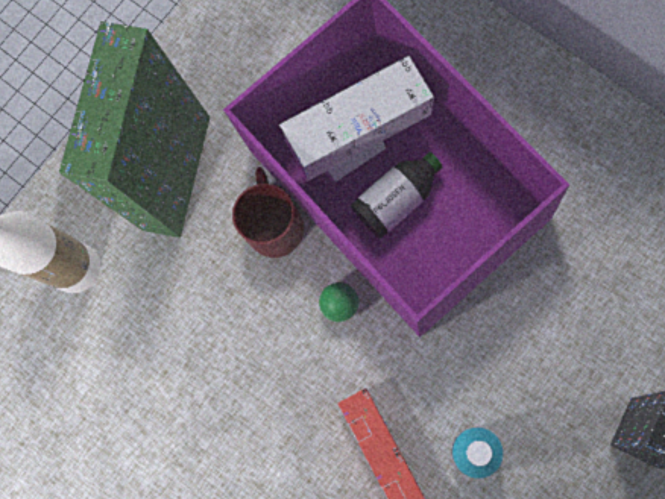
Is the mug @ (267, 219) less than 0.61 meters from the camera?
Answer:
Nope
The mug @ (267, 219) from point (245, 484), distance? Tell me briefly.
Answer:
0.382 meters
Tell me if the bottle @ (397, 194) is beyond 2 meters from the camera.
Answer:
Nope
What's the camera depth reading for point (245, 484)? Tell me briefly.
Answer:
Roughly 1.200 meters from the viewpoint.
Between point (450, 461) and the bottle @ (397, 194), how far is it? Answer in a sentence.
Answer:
My estimate is 0.379 meters.
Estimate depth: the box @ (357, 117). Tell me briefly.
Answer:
Roughly 1.143 meters.
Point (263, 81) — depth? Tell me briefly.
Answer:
About 1.144 meters from the camera.
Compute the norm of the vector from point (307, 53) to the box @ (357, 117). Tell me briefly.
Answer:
Straight line: 0.115 meters.
